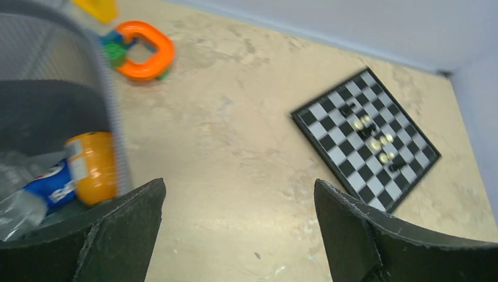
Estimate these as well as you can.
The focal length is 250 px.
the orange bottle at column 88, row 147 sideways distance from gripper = 205 millimetres to the left
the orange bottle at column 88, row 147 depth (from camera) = 326 millimetres
